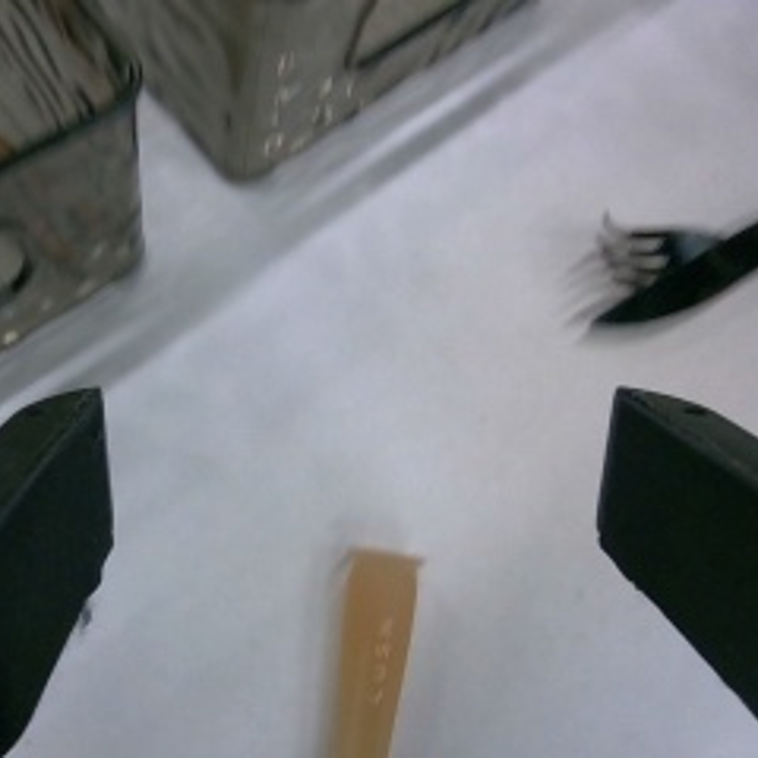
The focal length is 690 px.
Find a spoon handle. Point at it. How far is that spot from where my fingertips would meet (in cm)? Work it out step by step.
Where the fingertips would meet: pixel (361, 424), depth ~ 11.4 cm
Spoon handle: pixel (377, 649), depth ~ 17.0 cm
Ahead = object depth - fingertip depth = 17.0 - 11.4 = 5.6 cm
Right of the fingertips ~ 0.9 cm
Down from the fingertips ~ 6.0 cm
Distance = sqrt(ahead**2 + right**2 + down**2) = sqrt(5.6**2 + 0.9**2 + 6.0**2) = 8.3 cm
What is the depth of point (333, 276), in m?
0.211
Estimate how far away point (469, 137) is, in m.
0.233
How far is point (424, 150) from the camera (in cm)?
22.9
